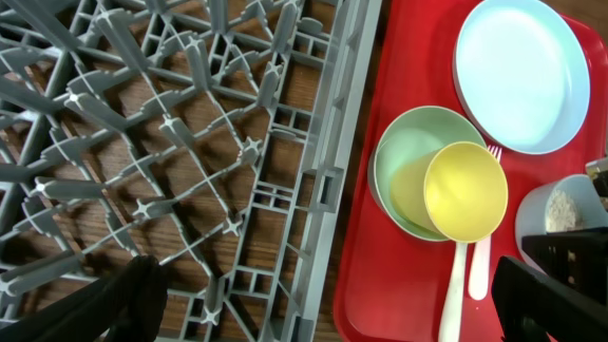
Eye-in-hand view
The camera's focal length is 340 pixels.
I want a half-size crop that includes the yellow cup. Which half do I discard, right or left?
left

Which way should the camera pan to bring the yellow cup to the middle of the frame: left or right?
right

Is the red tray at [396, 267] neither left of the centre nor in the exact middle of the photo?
yes

